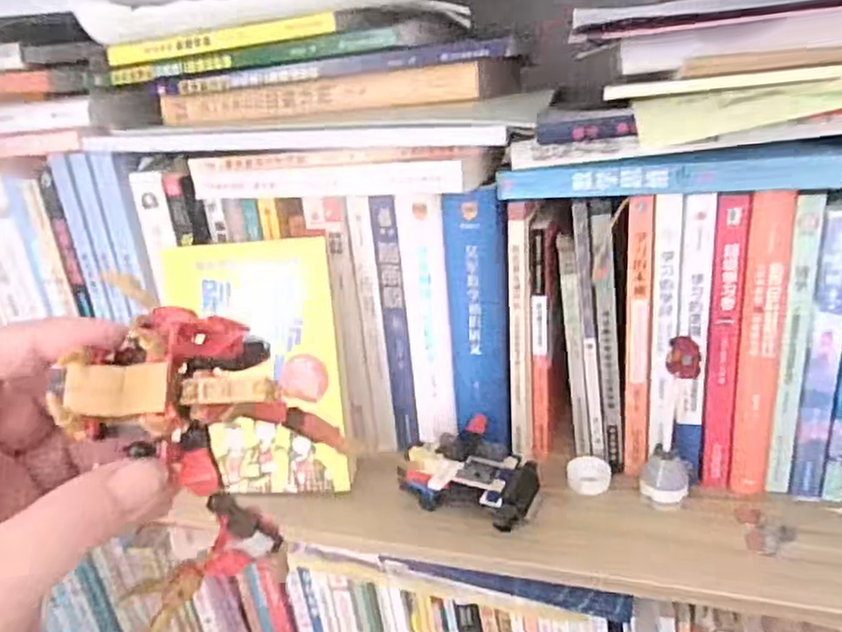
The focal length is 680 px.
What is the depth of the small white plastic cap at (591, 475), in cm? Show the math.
Edges: (566, 475), (612, 475)
True size ≈ 3.3 cm
Size in pixels = 612 - 566 = 46 px
Depth = focal length * true size / size in pixels = 680 * 3.3 / 46 = 48.8 cm
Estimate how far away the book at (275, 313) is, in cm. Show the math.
Edges: (241, 242), (272, 494)
True size ≈ 18.0 cm
Size in pixels = sqrt((272 - 241)^2 + (494 - 242)^2) = 254 px
Depth = focal length * true size / size in pixels = 680 * 18.0 / 254 = 48.2 cm
